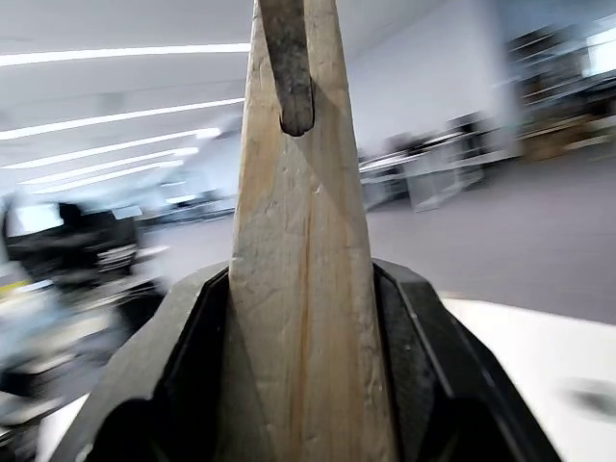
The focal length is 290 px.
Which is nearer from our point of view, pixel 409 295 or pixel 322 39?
pixel 409 295

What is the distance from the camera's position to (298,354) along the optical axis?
0.070 m

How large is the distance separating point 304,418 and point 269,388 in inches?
0.40

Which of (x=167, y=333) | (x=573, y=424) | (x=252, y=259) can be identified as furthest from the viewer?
(x=573, y=424)

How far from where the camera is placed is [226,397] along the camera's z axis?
68 mm

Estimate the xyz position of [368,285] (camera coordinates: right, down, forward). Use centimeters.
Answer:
(1.6, 1.0, 7.6)

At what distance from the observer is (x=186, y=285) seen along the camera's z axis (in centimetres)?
7.4

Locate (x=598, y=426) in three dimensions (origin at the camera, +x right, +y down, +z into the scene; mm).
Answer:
(292, 178, 282)

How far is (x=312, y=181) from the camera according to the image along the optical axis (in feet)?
0.281

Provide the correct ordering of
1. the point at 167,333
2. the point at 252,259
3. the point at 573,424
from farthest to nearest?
the point at 573,424, the point at 252,259, the point at 167,333

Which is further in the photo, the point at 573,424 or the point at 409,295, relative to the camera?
the point at 573,424

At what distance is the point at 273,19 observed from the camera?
70 mm

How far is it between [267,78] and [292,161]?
35mm

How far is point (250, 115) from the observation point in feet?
0.313

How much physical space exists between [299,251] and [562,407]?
404mm

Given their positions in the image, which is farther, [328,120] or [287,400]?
[328,120]

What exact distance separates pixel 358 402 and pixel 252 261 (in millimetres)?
43

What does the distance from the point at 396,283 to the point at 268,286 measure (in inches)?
1.27

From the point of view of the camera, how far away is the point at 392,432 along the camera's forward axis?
0.065 metres

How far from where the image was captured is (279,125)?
93 millimetres

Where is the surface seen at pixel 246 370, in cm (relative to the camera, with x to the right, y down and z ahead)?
(-1.4, 2.9, 7.0)

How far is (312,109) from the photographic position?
0.089 meters

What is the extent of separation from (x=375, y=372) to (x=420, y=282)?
0.077 ft
